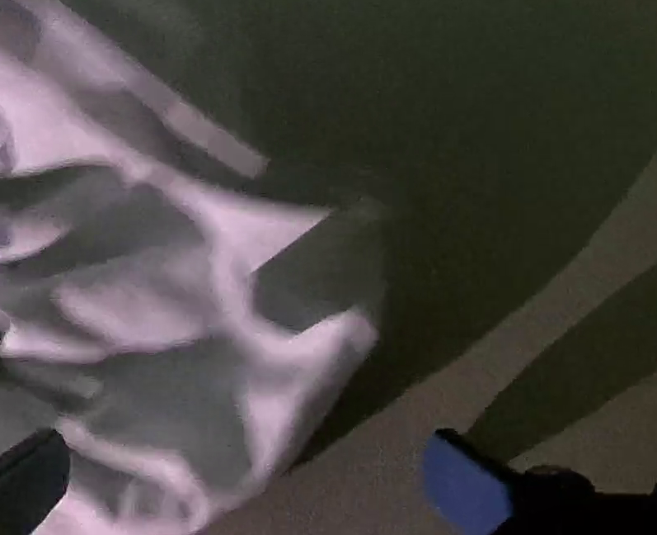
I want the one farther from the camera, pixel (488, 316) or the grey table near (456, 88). That would be the grey table near (456, 88).
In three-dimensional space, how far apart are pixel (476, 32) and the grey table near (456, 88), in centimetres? Around 3 cm, point to point.
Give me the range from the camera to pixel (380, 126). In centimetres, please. Estimated at 19 cm.
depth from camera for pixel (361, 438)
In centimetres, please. Somewhere near 14 cm.
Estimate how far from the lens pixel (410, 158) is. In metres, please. About 0.18 m from the camera.
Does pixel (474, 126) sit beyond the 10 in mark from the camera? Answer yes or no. No.
